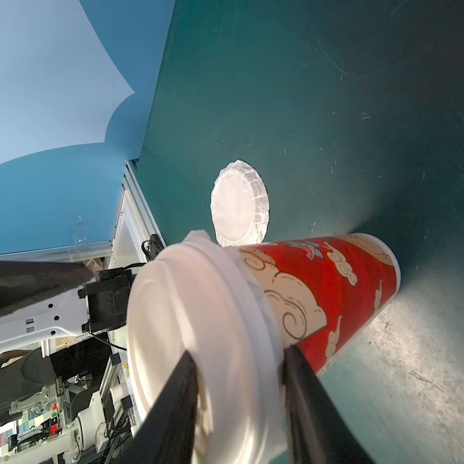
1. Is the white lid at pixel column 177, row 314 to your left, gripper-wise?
yes
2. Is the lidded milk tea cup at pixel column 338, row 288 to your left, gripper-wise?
no
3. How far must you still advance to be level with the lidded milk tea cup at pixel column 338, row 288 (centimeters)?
3.6 cm ahead.
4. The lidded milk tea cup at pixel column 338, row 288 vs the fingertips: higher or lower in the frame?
The lidded milk tea cup at pixel column 338, row 288 is higher in the frame.
